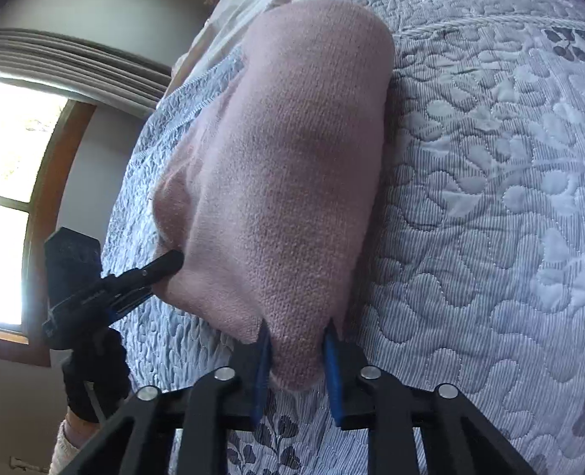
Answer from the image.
the spot at 159,270 depth estimate: 20 cm
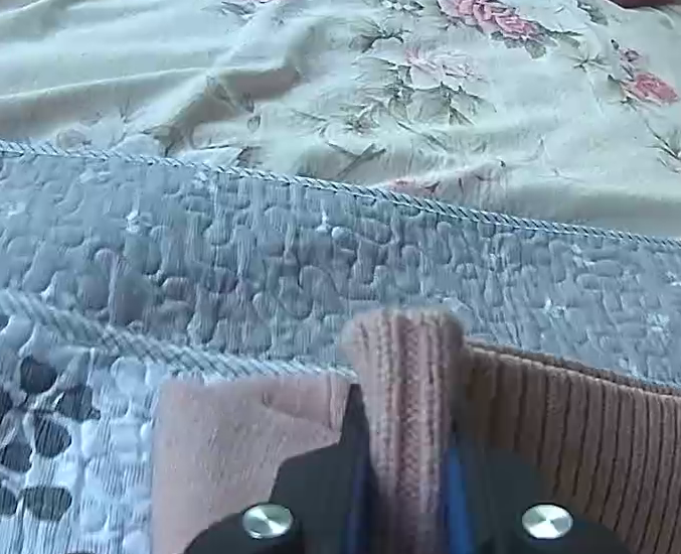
the spot at 583,417 depth estimate: 14 cm
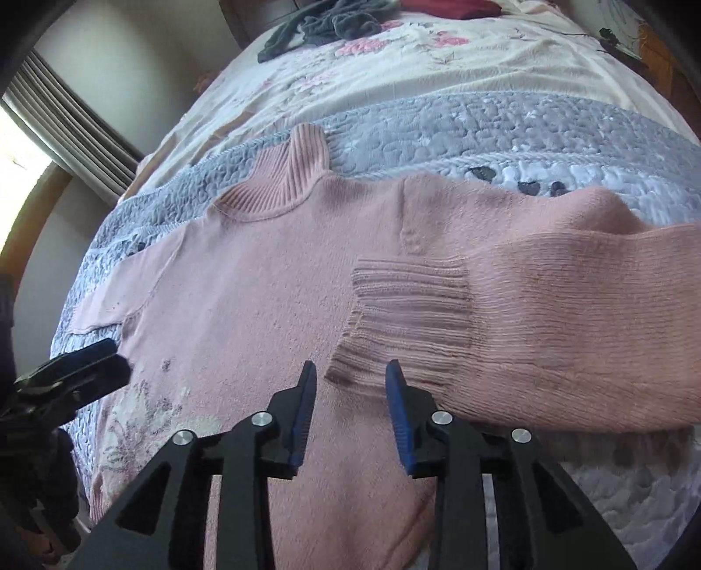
the spot at 252,373 depth estimate: 20 cm
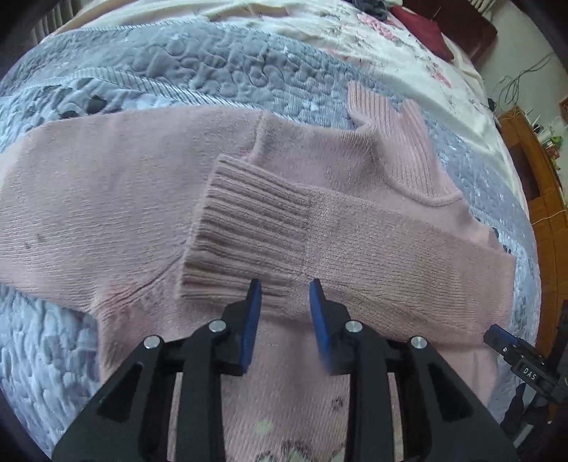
the spot at 214,210 depth estimate: 12 cm
